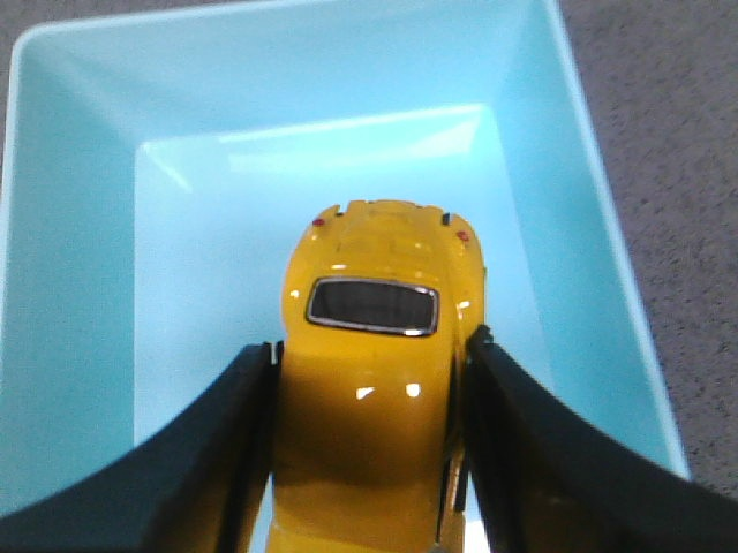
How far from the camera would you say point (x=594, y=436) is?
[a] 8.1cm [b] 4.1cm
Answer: [a]
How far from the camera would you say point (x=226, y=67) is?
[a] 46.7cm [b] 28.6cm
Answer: [b]
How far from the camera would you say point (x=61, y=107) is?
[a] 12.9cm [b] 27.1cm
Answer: [b]
